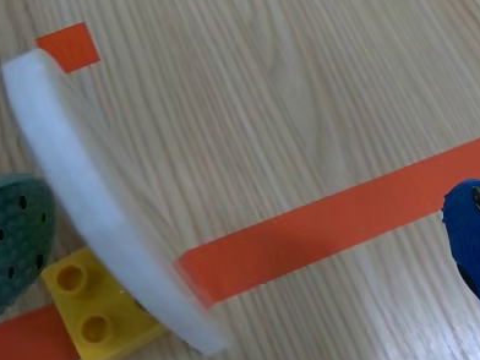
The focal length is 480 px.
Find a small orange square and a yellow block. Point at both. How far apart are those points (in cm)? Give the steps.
Small orange square: at (70, 45), depth ≈ 19.5 cm
Yellow block: at (108, 326), depth ≈ 13.8 cm
Difference across the image ≈ 10.5 cm
Depth difference = 19.5 - 13.8 = 5.7 cm
Distance = sqrt(difference across the image^2 + depth difference^2) = sqrt(10.5^2 + 5.7^2) = 11.9 cm
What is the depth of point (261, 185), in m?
0.18
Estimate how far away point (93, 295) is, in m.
0.14
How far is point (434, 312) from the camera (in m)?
0.17
